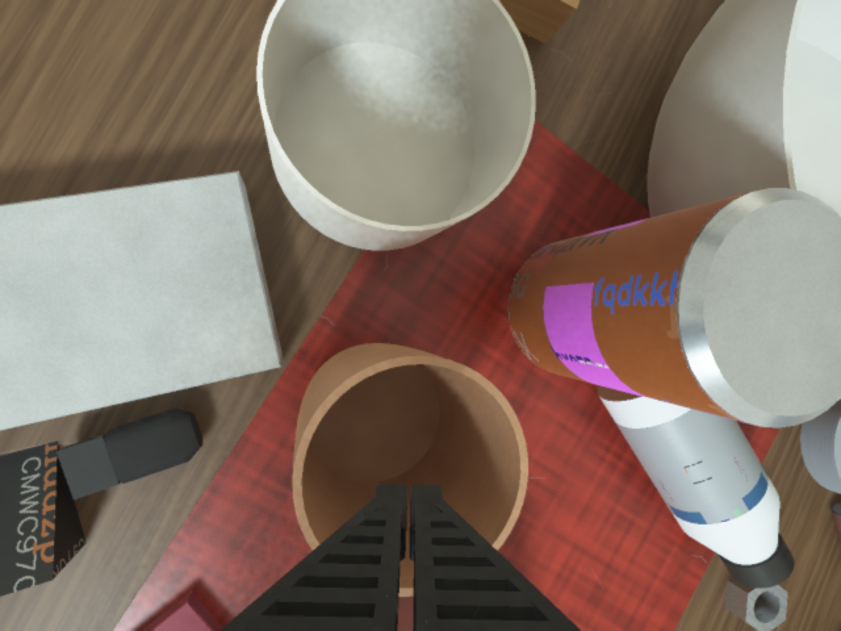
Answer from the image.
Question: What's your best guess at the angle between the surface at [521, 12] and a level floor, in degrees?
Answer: roughly 90 deg

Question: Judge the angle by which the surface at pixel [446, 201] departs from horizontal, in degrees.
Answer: roughly 0 deg

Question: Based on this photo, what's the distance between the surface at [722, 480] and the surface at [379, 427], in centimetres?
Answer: roughly 15.1 cm

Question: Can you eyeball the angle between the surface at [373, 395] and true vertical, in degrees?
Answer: roughly 90 deg

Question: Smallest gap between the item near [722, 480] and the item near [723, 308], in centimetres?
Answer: roughly 0.6 cm

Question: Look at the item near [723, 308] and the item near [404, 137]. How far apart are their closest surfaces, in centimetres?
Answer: roughly 3.9 cm

